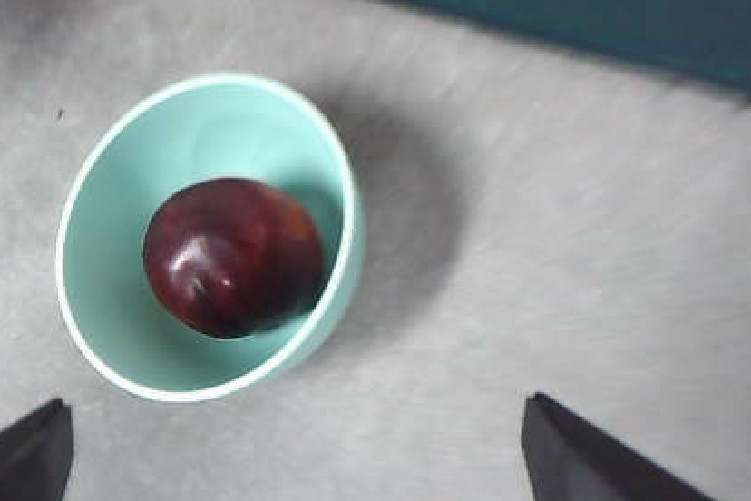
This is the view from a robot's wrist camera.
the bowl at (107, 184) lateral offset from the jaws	Left: 7 cm.
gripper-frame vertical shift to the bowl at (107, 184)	Down: 3 cm.
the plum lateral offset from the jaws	Left: 2 cm.
